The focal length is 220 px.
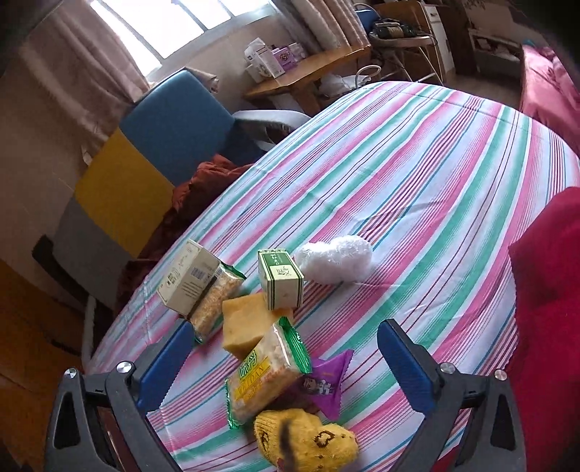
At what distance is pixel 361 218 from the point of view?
24.2 centimetres

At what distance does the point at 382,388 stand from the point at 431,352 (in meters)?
0.048

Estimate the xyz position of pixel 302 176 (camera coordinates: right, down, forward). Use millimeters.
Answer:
(28, -121, 336)

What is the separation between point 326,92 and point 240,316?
0.964 metres

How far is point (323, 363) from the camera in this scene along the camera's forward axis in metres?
0.153

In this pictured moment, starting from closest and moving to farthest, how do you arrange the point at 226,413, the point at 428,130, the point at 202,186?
the point at 226,413, the point at 428,130, the point at 202,186

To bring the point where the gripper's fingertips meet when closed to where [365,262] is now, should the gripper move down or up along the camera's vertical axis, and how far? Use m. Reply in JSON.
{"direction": "up", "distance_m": 0.028}

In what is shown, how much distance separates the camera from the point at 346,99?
0.421 metres

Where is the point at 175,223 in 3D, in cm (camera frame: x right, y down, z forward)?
(-37.4, -10.0, 69.3)

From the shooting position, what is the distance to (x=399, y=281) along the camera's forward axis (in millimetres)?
182

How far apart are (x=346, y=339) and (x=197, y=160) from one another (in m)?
0.885

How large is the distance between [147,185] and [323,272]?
888 millimetres

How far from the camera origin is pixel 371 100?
36.9 cm

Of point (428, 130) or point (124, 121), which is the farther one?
point (124, 121)

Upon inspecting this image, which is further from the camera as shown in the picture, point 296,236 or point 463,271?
point 296,236

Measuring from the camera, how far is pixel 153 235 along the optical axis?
0.839 metres

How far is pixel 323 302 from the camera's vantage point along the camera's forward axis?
214 millimetres

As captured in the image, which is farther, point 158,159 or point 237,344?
point 158,159

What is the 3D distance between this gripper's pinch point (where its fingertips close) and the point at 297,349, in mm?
45

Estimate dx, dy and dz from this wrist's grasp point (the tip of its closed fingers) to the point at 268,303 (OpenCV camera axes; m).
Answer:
(-0.015, 0.006, 0.058)

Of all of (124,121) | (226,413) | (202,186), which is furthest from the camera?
(124,121)

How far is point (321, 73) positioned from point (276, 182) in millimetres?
640

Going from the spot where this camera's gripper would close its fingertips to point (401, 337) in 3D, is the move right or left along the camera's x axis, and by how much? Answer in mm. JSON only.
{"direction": "right", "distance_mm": 51}

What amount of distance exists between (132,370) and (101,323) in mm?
1293

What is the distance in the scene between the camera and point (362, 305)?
0.191 meters

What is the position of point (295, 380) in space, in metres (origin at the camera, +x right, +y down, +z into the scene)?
(0.007, 0.093, 0.145)

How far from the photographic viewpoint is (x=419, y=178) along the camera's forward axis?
0.223m
